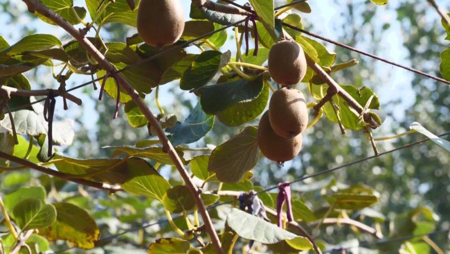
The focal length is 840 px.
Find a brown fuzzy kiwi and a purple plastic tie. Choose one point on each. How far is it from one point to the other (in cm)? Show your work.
Brown fuzzy kiwi: pixel (276, 142), depth ≈ 103.2 cm
Purple plastic tie: pixel (281, 201), depth ≈ 127.8 cm
Offset across the image ≈ 9.6 cm
Depth offset = 127.8 - 103.2 = 24.6 cm
Total distance = √(offset across the image² + depth offset²) = √(9.6² + 24.6²) = 26.4 cm
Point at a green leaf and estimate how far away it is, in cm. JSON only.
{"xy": [147, 153], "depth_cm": 118.9}
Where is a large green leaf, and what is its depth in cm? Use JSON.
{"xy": [257, 227], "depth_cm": 109.5}
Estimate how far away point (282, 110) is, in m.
0.997
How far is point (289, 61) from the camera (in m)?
0.984
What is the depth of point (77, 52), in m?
1.168
